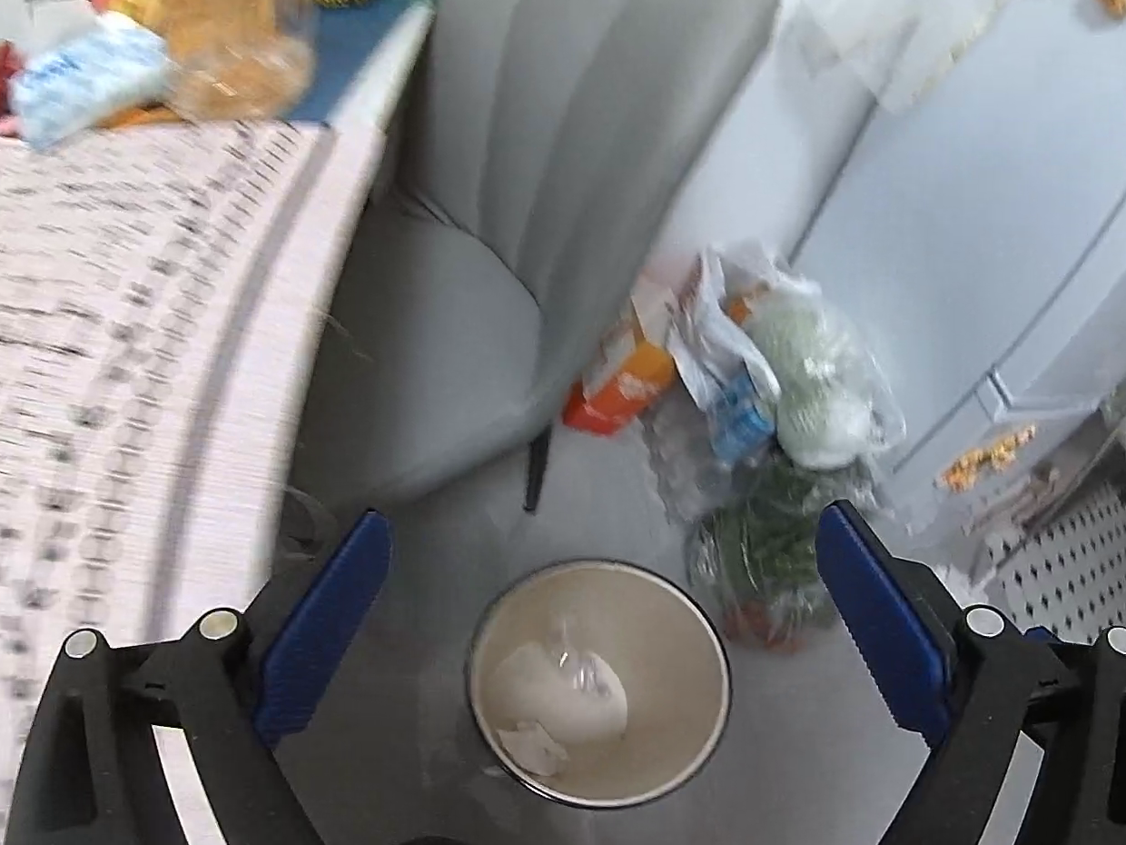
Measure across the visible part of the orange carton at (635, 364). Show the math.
Actual span ≈ 30.8 cm
Edge pixels: (594, 434), (675, 300)
Span in pixels = sqrt((675 - 594)^2 + (434 - 300)^2) = 157 px
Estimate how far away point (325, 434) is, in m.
0.504
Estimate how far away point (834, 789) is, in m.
0.743
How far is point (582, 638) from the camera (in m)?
0.629
